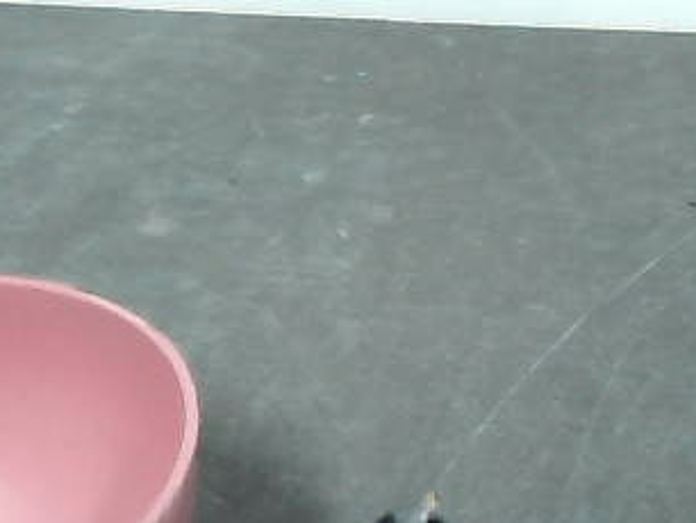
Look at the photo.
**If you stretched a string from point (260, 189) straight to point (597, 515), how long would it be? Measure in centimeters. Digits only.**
26.3

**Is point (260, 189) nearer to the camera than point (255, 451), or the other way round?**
point (255, 451)

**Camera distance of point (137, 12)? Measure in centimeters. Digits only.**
78.1

